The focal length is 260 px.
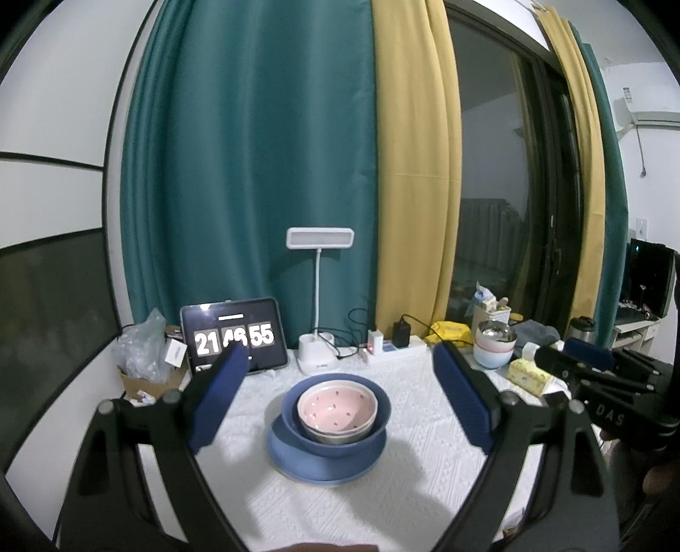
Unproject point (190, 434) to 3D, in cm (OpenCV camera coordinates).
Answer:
(-4.6, 5.0, 6.0)

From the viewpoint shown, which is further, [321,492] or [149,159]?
[149,159]

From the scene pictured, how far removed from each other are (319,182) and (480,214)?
0.976 m

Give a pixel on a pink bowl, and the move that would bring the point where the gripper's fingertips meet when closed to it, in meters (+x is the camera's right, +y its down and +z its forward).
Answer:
[338, 410], offset (0.001, 0.199, 0.276)

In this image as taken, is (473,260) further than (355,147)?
Yes

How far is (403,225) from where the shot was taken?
2.107ft

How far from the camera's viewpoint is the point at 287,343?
0.710 meters

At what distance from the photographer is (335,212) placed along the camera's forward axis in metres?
0.644

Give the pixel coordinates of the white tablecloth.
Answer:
[383,505]

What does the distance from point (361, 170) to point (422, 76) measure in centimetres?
32.2

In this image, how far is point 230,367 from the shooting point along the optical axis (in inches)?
3.74

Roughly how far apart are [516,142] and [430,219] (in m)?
1.094

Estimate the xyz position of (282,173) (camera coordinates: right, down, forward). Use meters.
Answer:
(-0.134, -0.243, 0.591)

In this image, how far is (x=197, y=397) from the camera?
7.2 centimetres

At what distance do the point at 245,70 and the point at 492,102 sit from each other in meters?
1.288

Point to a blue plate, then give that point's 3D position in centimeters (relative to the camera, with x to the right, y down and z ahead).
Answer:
(289, 461), at (-7.7, 29.7, 33.2)

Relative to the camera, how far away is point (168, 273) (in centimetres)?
59.5

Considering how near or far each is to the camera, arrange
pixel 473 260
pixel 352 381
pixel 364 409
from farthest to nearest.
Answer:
1. pixel 473 260
2. pixel 352 381
3. pixel 364 409

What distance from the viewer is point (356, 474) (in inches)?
11.45

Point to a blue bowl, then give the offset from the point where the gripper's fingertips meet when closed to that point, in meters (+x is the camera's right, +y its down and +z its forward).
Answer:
(374, 429), offset (0.054, 0.195, 0.204)

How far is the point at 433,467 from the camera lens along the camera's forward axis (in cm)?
32.2
